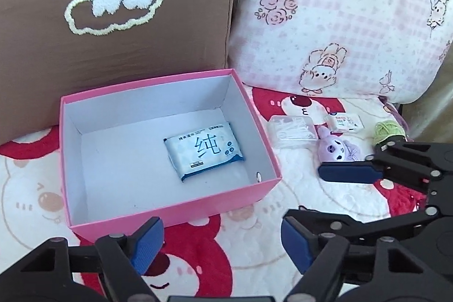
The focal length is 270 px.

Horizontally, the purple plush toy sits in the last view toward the right.
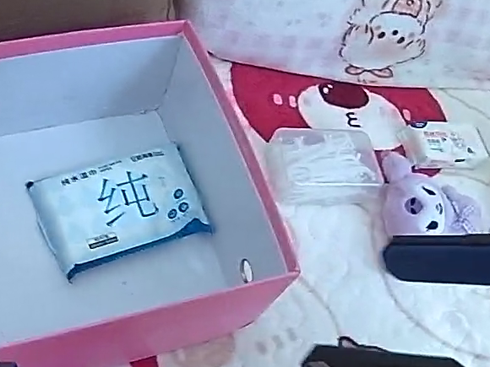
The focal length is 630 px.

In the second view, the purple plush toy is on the right.
